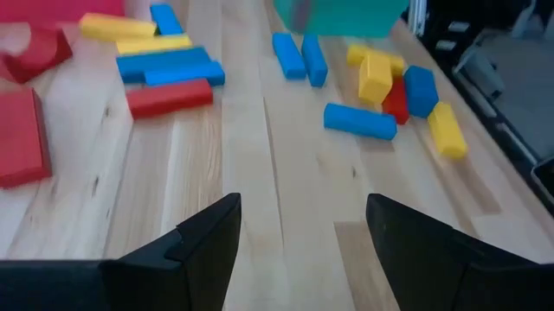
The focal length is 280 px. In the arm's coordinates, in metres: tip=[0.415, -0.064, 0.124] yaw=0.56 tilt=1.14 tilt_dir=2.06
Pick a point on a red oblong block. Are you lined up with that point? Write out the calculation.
Red oblong block: at (395, 106)
Where the gripper would land if lowered straight down: (272, 298)
Gap right in the image ≈ 0.130 m
Gap up in the image ≈ 0.198 m
Image right, in the arm's axes = (cos(yaw), sin(yaw)) = (cos(0.56), sin(0.56)) = (0.847, 0.531)
Image up, in the arm's axes = (-sin(yaw), cos(yaw)) = (-0.531, 0.847)
Move = gap right · image right + gap up · image up = 0.130 · (0.847, 0.531) + 0.198 · (-0.531, 0.847) = (0.005, 0.237) m
Target = tip + move = (0.415, -0.064) + (0.005, 0.237) = (0.420, 0.173) m
Length of the move = √(0.005² + 0.237²) = 0.237 m
Lined up (within 0.02 m)? 0.237 ≥ 0.02, so no
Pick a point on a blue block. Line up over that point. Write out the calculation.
Blue block: at (287, 53)
Where the gripper would land if lowered straight down: (272, 298)
Gap right in the image ≈ 0.008 m
Gap up in the image ≈ 0.264 m
Image right, in the arm's axes = (cos(yaw), sin(yaw)) = (cos(0.56), sin(0.56)) = (0.847, 0.531)
Image up, in the arm's axes = (-sin(yaw), cos(yaw)) = (-0.531, 0.847)
Move = gap right · image right + gap up · image up = 0.008 · (0.847, 0.531) + 0.264 · (-0.531, 0.847) = (-0.133, 0.228) m
Target = tip + move = (0.415, -0.064) + (-0.133, 0.228) = (0.282, 0.164) m
Length of the move = √((-0.133)² + 0.228²) = 0.264 m
Lined up before the move (within 0.02 m)? 0.264 ≥ 0.02, so no
